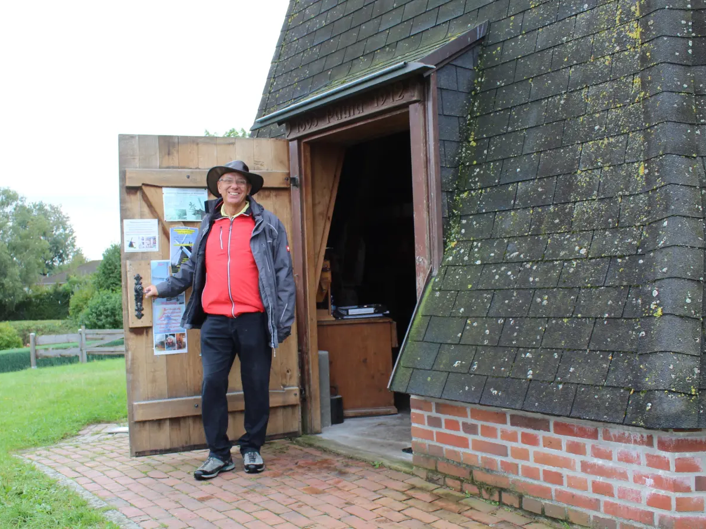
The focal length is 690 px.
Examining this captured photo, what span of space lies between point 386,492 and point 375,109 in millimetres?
2473

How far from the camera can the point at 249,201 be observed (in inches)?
185

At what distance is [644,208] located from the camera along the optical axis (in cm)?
320

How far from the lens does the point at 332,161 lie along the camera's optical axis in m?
5.58

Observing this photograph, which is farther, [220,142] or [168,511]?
[220,142]

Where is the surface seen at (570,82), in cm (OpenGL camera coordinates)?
(120, 100, -381)

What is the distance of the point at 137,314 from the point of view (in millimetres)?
4709

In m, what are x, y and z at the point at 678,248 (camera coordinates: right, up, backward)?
(1.41, 0.07, -3.03)

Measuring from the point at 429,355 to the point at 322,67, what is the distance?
298 centimetres

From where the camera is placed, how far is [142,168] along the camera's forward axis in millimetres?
4814

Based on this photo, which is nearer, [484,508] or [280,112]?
[484,508]

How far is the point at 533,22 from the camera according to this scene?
4.19 meters

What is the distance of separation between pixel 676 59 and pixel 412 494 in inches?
103

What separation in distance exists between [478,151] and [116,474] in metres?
3.10

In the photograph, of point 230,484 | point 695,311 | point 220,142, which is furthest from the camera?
point 220,142

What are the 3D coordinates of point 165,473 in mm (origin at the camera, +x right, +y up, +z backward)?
(-1228, -1366, -4447)

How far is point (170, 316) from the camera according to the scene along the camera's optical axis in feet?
15.8

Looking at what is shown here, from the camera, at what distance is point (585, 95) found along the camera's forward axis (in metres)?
3.70

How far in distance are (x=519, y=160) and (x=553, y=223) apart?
0.50m

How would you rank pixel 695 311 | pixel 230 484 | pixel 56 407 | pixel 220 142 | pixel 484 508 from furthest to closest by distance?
pixel 56 407 > pixel 220 142 > pixel 230 484 > pixel 484 508 > pixel 695 311

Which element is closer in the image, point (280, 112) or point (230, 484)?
point (230, 484)

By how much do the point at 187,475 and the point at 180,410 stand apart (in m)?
0.55

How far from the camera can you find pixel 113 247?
122 feet
